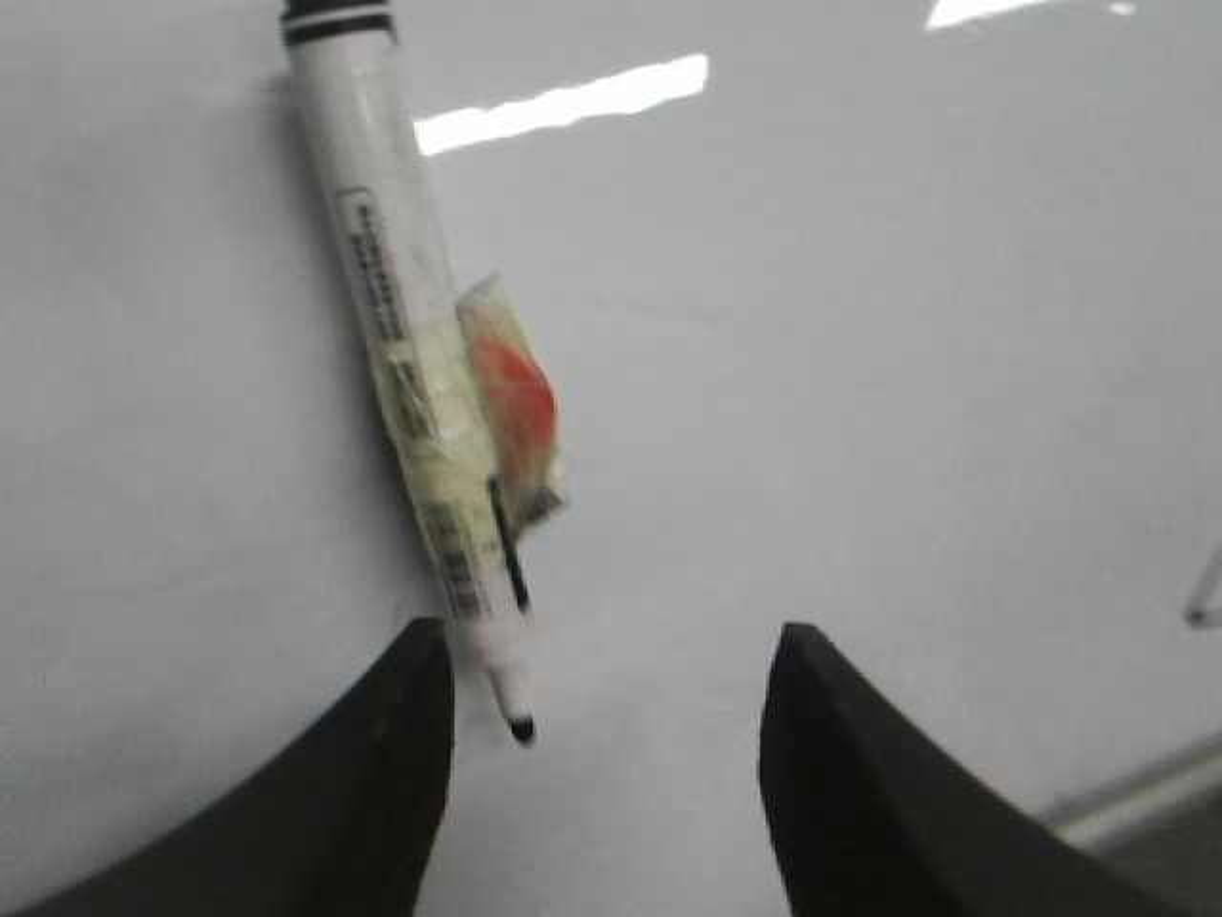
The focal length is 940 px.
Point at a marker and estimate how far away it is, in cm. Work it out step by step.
Pixel: (340, 42)
Endpoints: (373, 380), (468, 357)
Span in pixels = √((468 - 373)² + (380 - 357)²) = 98 px
Real span ≈ 1.5 cm
Distance from the camera = focal length × real span / span in pixels = 940 × 1.5 / 98 = 14.4 cm
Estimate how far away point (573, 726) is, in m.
0.204
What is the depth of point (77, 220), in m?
0.148
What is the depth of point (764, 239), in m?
0.181
